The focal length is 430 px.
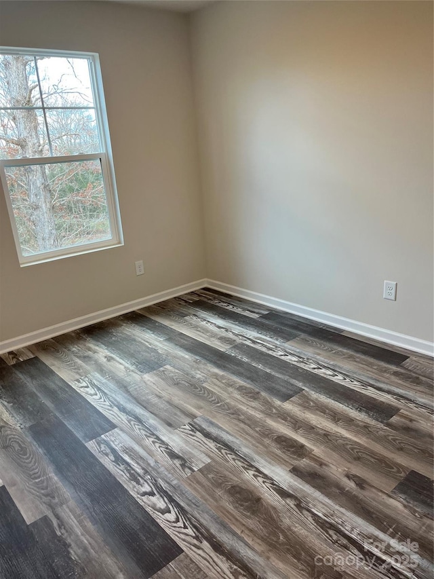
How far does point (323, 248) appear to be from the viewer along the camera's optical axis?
312 centimetres

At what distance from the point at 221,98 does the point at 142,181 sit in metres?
0.95

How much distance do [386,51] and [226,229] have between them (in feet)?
6.18

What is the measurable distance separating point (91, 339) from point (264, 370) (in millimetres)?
1382

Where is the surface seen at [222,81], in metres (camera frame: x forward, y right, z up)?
(3.48, 0.04, 1.69)

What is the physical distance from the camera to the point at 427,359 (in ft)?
8.63

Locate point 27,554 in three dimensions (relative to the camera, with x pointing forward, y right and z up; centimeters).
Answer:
(154, -68, -95)

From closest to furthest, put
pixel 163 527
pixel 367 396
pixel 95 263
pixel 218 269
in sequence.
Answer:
1. pixel 163 527
2. pixel 367 396
3. pixel 95 263
4. pixel 218 269

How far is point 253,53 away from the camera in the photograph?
3158 mm

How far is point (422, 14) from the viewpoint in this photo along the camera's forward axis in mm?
2227

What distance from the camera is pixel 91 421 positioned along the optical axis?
2271 mm

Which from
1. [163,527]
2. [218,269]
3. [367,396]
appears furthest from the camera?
[218,269]

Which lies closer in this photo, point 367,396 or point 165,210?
point 367,396

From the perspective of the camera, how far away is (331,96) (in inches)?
109

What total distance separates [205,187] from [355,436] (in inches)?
105

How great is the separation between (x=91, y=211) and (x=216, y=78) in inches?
59.0

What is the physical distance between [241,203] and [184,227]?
64 centimetres

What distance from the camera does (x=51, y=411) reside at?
2391 millimetres

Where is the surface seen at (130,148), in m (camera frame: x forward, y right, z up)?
(3.48, -0.70, 1.14)

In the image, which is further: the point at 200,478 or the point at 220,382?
the point at 220,382

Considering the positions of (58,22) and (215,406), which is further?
(58,22)

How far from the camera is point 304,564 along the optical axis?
4.68ft

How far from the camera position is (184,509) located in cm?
168
